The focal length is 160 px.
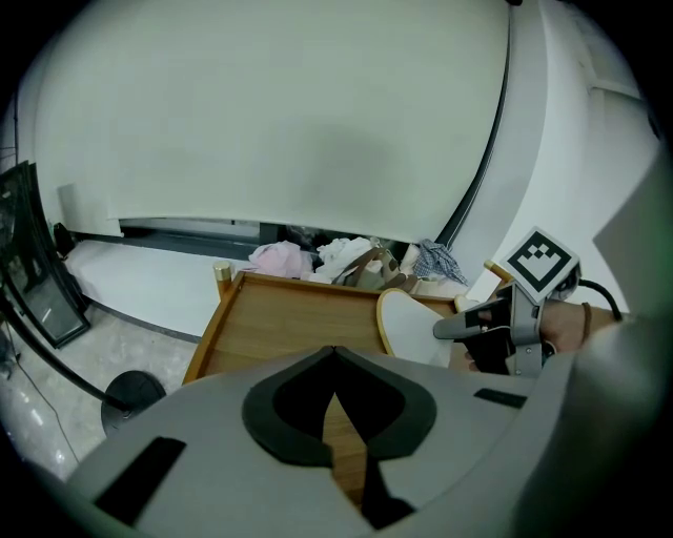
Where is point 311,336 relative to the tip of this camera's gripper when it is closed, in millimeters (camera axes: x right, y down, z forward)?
(-36, 36, 94)

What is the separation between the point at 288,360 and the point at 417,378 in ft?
0.228

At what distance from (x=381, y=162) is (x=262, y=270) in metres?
0.603

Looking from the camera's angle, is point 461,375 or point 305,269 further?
point 305,269

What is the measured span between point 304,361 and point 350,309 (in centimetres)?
18.9

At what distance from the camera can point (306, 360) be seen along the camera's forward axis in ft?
0.274

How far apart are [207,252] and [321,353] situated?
85.7 centimetres

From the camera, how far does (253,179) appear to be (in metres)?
0.465

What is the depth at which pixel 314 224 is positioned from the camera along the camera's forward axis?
2.039ft

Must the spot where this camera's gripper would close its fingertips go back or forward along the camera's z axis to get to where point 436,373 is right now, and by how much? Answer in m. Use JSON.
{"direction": "back", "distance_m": 0.046}

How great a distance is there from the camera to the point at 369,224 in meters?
0.667

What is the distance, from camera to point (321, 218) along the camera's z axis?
610mm

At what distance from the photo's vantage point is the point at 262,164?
44.2cm

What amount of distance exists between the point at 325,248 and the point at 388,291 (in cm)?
38.2

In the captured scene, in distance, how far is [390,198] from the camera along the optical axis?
23.69 inches

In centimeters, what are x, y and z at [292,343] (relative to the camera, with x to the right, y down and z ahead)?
(-5.0, 9.2, 18.8)

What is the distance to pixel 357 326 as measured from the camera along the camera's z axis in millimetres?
239

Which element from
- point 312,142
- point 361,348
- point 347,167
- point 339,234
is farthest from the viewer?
point 339,234

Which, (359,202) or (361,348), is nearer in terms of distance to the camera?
(361,348)

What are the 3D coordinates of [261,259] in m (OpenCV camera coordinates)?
(-0.273, -0.045, 0.582)

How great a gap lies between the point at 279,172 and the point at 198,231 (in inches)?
26.14

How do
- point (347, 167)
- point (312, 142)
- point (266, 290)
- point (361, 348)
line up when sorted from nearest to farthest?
point (361, 348)
point (266, 290)
point (312, 142)
point (347, 167)

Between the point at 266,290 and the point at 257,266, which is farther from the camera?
the point at 257,266

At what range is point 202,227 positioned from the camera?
747 millimetres

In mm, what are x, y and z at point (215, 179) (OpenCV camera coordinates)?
(-402, -315, 428)

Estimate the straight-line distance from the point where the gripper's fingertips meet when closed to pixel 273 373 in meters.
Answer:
0.055

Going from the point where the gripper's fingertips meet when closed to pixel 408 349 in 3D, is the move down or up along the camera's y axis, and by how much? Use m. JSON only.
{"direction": "down", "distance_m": 0.053}
